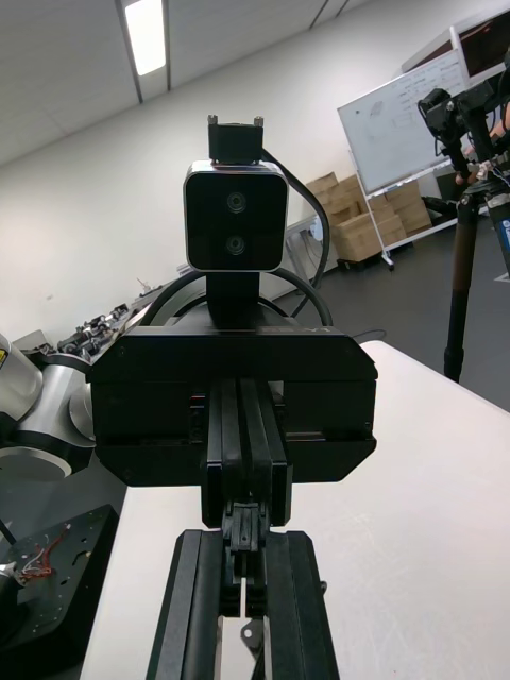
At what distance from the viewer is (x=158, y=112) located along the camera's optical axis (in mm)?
4608

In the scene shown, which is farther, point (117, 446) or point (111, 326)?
point (111, 326)

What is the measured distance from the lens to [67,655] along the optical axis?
1.474 m

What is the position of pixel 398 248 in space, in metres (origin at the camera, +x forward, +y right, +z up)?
(5.163, 1.857, 1.155)

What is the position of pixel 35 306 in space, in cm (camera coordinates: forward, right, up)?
(479.8, -246.5, 40.0)

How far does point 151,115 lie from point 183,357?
17.111 ft

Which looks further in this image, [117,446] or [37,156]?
[37,156]

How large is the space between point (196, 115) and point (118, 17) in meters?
1.495

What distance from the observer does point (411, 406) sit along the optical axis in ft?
2.600

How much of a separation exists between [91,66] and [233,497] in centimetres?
450.7

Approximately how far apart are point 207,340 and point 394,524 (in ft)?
1.694

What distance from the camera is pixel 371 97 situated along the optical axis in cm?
391.3

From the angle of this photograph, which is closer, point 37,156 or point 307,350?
point 307,350

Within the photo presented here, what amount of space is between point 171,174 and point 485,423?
4702mm

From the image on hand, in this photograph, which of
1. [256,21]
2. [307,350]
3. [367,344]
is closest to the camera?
[307,350]

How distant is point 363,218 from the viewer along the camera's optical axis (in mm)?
4633

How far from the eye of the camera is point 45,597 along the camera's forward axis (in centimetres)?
162.6

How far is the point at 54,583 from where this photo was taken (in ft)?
5.503

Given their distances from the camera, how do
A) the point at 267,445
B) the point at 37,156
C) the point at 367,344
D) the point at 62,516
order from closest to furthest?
the point at 267,445 < the point at 367,344 < the point at 62,516 < the point at 37,156

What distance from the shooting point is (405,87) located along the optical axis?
3.893m

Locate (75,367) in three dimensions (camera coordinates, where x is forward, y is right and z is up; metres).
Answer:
(0.475, -0.198, -0.030)

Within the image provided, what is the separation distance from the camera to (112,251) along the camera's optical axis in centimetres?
479.3

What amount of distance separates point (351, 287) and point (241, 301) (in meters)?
4.481
